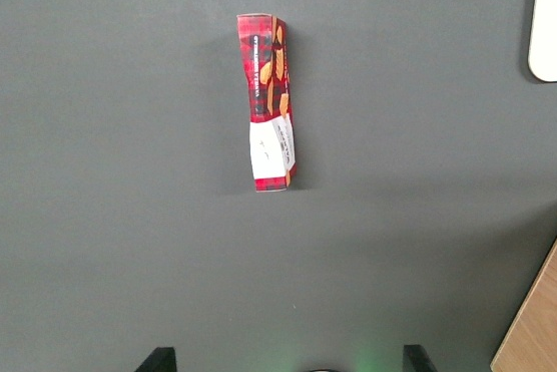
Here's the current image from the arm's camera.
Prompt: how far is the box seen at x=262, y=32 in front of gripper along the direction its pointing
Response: 32.8cm

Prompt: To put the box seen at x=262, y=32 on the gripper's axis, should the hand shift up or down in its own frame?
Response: Up

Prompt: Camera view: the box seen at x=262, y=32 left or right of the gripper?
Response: Left

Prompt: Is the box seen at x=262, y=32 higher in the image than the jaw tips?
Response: Yes

